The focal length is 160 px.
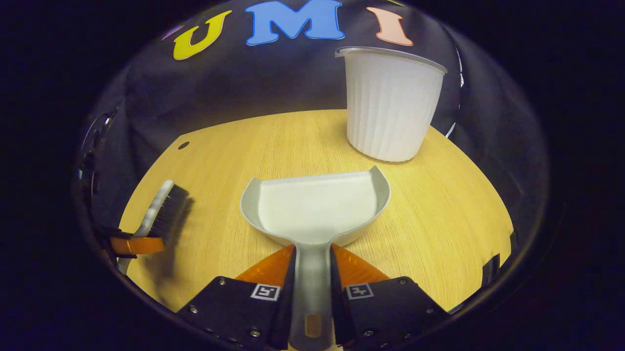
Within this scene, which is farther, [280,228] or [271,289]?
[280,228]

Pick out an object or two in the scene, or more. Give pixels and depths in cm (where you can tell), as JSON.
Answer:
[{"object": "white ribbed garbage bin", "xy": [390, 105], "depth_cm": 19.7}, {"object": "white dustpan", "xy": [317, 207], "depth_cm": 20.4}, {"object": "broom", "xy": [163, 209]}]

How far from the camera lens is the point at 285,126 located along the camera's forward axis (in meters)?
0.406

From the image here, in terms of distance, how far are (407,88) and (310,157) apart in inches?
8.97

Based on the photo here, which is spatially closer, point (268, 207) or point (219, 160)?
point (268, 207)

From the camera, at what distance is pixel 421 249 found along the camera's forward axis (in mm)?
156

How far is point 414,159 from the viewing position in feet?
0.971

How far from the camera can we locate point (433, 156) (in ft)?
0.975

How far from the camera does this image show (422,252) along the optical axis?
0.153m

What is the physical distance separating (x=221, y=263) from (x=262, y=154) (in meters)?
0.246

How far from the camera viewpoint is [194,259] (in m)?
0.151

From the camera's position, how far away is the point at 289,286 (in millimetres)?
76

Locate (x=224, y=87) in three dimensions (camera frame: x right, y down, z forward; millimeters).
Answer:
(-308, -363, 382)

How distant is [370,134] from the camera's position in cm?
26.2

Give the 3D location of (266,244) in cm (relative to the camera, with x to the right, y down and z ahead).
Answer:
(-6.1, 9.6, 17.9)

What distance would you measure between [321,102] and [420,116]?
1.205ft

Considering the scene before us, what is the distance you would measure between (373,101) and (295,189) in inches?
7.97
